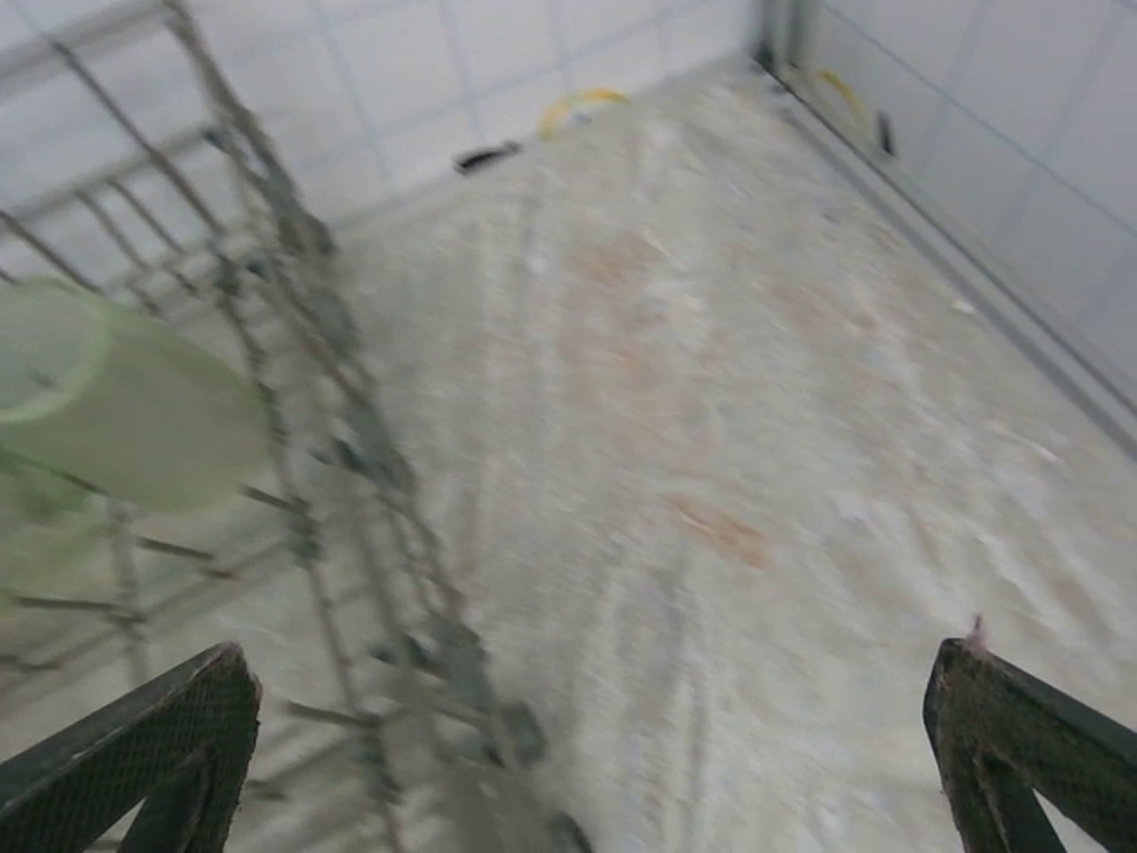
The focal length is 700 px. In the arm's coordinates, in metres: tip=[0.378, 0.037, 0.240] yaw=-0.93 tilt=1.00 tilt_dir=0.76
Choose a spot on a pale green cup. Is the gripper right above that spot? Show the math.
Pale green cup: at (125, 420)
Going straight down, the gripper lands at: (692, 787)
Gap right in the picture ~ -0.197 m
Gap up in the picture ~ 0.118 m
Picture right, in the arm's axes = (cos(yaw), sin(yaw)) = (cos(-0.93), sin(-0.93)) = (0.598, -0.802)
Picture up, in the arm's axes = (-sin(yaw), cos(yaw)) = (0.802, 0.598)
Move = gap right * picture right + gap up * picture up = -0.197 * (0.598, -0.802) + 0.118 * (0.802, 0.598) = (-0.023, 0.229) m
New position = tip + move = (0.378, 0.037) + (-0.023, 0.229) = (0.355, 0.266) m
Length of the move = sqrt((-0.023)**2 + 0.229**2) = 0.230 m
Lined up (within 0.02 m)? 0.230 >= 0.02, so no
